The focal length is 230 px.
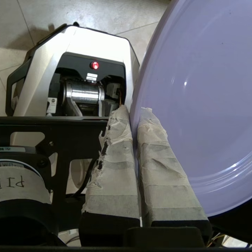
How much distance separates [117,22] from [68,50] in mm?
402

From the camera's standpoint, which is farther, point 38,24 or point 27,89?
point 38,24

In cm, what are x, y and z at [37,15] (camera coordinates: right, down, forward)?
(-35.9, -45.1, 90.9)

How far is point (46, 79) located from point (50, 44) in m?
0.116

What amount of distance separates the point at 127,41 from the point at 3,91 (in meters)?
0.565

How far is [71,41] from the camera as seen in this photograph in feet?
2.552

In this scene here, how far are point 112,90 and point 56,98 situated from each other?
23.0cm

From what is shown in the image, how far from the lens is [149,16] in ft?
3.729

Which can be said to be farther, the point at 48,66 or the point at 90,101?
the point at 90,101

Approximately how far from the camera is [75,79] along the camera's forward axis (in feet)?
2.883

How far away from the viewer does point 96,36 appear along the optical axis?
2.660 ft

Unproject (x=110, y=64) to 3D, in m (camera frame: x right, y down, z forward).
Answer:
(-0.061, -0.234, 0.875)

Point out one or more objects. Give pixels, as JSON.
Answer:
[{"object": "plate", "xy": [232, 98]}]

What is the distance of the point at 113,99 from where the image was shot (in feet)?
3.170

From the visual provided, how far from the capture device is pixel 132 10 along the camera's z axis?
1.083 metres

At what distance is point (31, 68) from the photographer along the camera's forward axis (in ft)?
2.484

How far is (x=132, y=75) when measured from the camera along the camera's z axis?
0.954m
